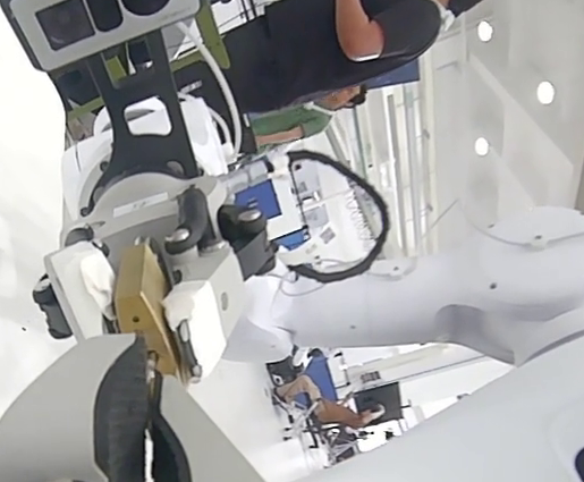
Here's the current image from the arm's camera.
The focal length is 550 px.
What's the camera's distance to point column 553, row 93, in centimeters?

569.7 centimeters.

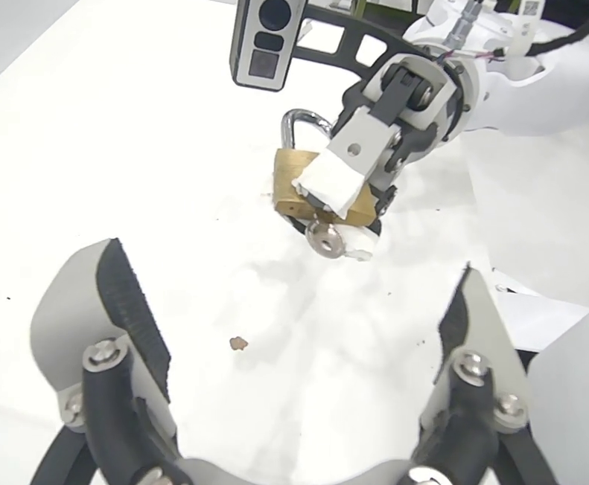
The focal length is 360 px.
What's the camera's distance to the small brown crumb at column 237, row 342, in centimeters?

28.3 centimeters.

